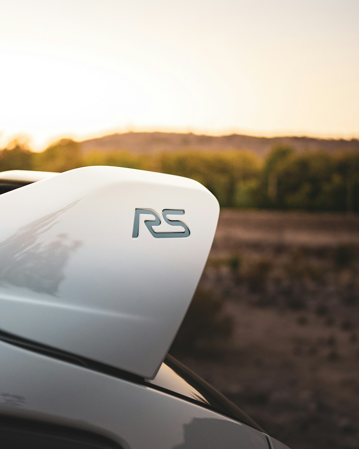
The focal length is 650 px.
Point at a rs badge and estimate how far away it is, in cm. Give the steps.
Position in the image: (158, 222)
Edge pixels: (134, 220), (186, 226)
Apparent size = sqrt((186 - 134)**2 + (226 - 220)**2) = 52 px
Actual size ~ 7.2 cm
Depth = focal length * actual size / apparent size = 650 * 7.2 / 52 = 90.0 cm
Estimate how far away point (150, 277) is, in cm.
87.4
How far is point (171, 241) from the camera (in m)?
0.881
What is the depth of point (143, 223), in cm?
88.0
